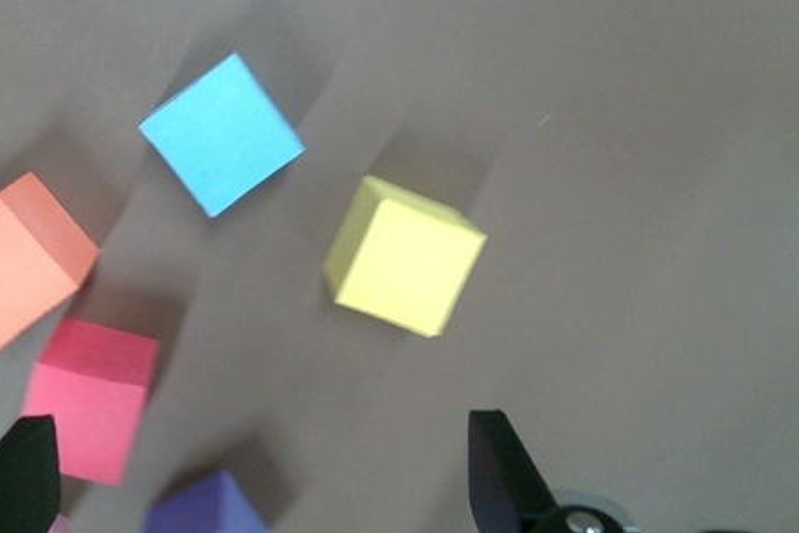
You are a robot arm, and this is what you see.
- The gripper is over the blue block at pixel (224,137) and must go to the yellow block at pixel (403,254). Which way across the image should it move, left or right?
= right
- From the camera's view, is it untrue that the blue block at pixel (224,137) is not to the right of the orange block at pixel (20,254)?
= yes
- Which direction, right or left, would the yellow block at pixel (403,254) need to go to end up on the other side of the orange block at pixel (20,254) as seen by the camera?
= left
